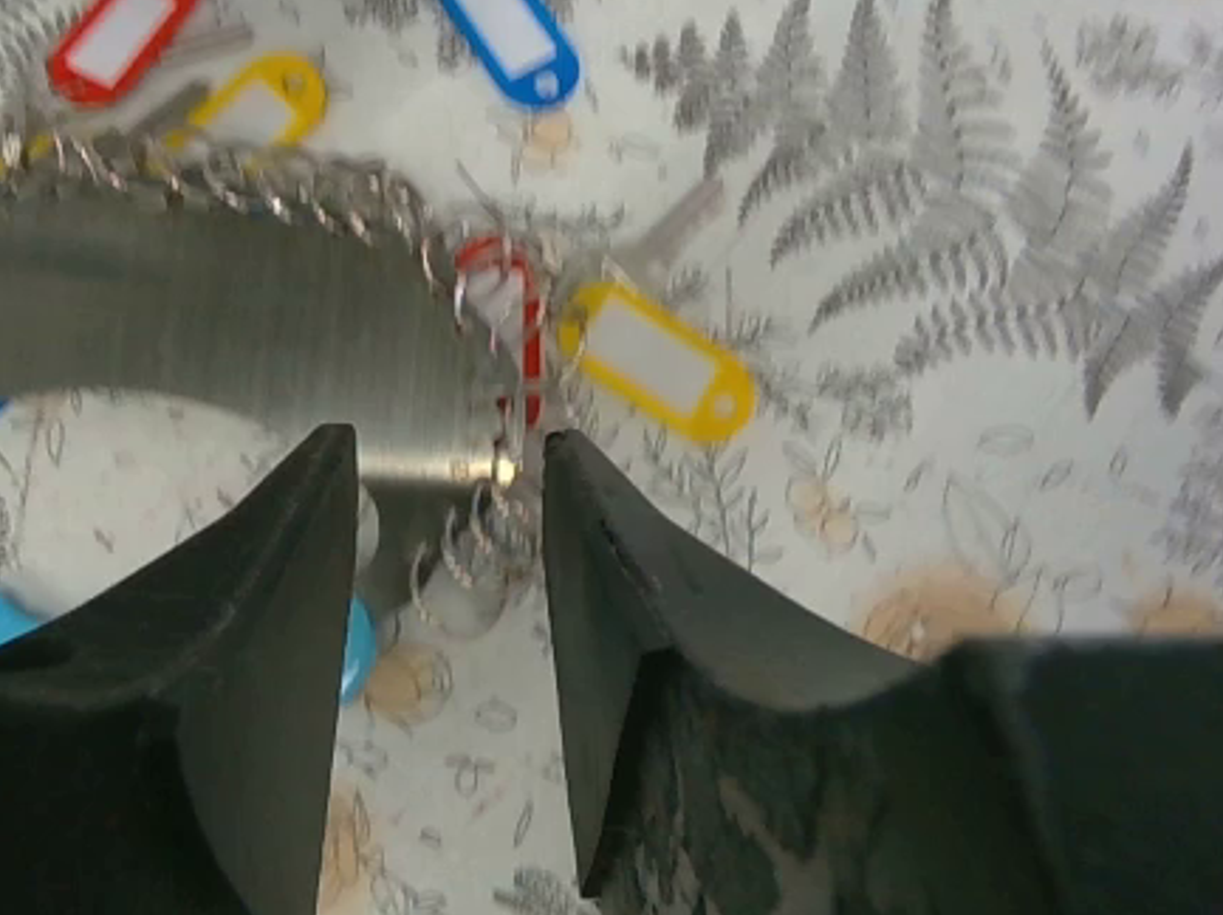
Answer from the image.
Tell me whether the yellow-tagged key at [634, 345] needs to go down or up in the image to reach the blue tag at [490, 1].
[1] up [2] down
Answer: [1] up
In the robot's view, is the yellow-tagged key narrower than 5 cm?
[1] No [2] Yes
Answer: [2] Yes
